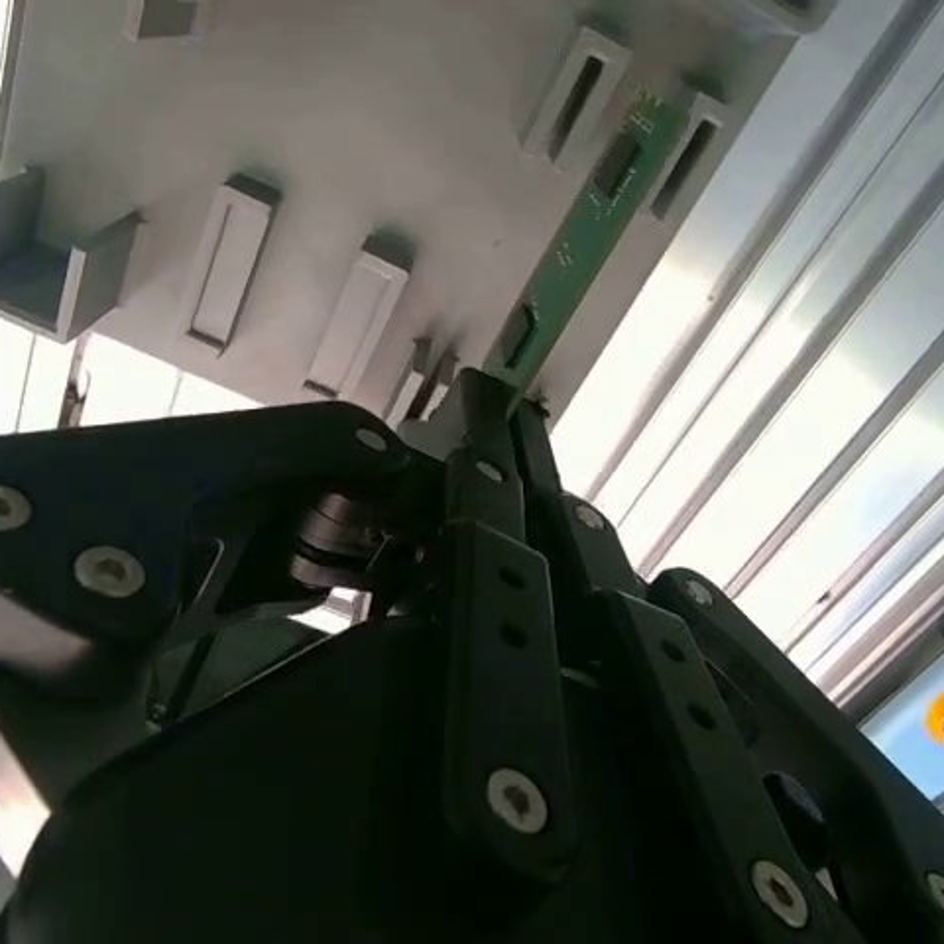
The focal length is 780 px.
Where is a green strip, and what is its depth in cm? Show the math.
Location: (626, 172)
Edge pixels: (506, 379), (668, 103)
Size in pixels = √((668 - 506)² + (379 - 103)²) = 320 px
Physical size ≈ 6.4 cm
Depth = focal length · physical size / size in pixels = 780 · 6.4 / 320 = 15.6 cm
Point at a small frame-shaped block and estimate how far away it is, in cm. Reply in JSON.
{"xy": [40, 286], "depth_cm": 25.1}
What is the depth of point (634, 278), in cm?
26.0
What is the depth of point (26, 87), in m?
0.240
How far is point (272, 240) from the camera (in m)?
0.259
